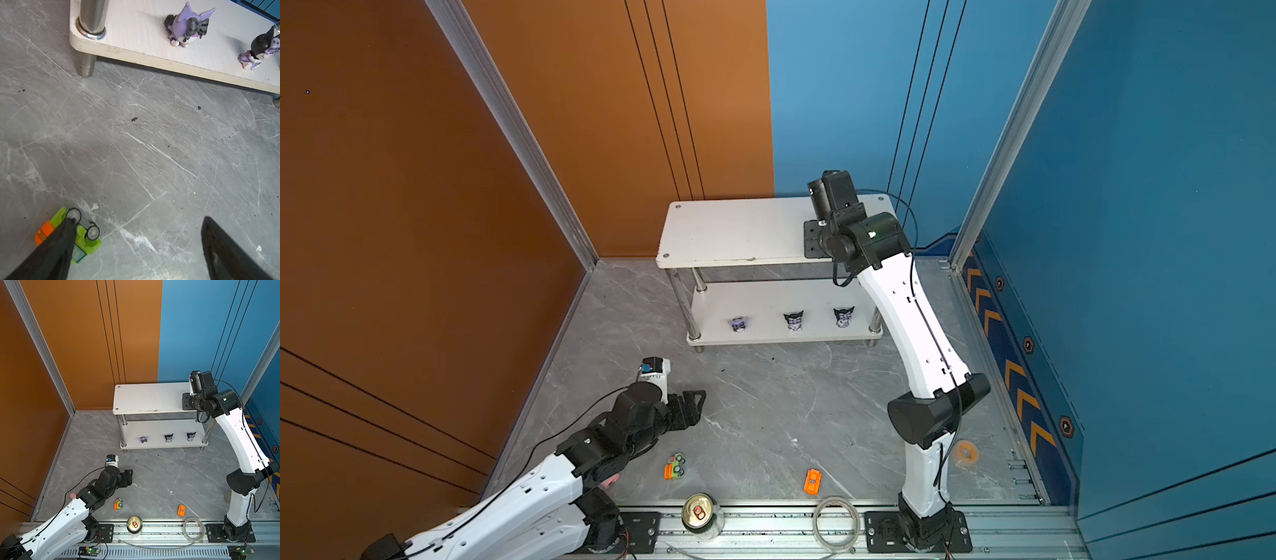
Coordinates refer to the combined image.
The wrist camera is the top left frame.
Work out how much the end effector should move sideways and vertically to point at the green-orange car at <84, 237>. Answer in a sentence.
That's 4.5 centimetres left and 5.1 centimetres down.

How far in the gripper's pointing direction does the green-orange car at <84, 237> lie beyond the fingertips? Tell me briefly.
Still 2.8 centimetres.

